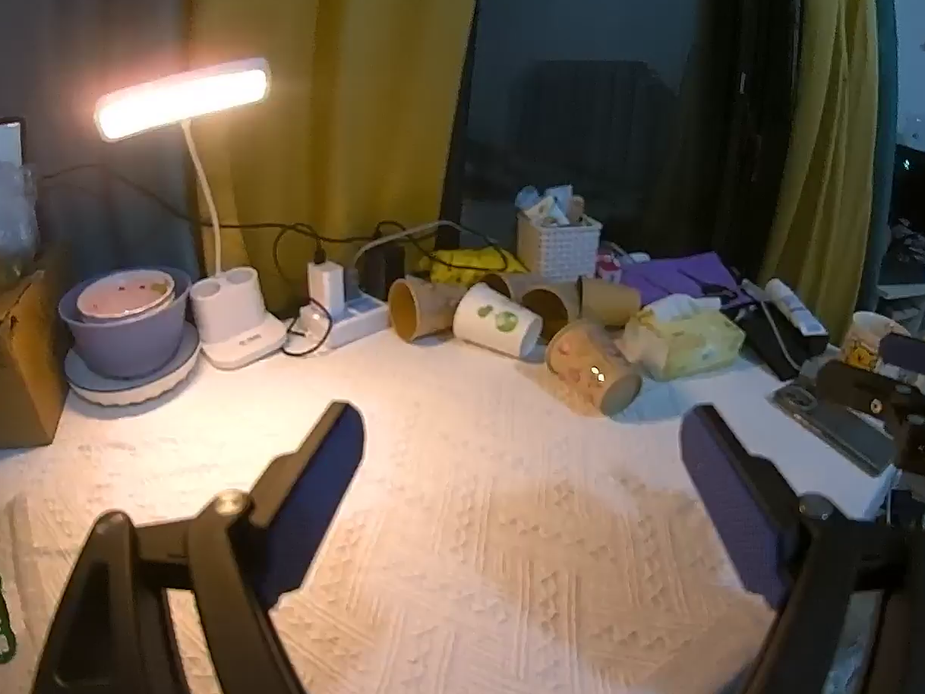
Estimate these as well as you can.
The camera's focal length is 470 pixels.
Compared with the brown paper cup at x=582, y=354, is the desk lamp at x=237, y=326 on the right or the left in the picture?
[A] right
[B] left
B
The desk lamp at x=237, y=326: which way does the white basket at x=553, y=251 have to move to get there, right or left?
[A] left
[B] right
A
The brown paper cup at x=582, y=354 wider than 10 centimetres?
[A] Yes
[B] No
B
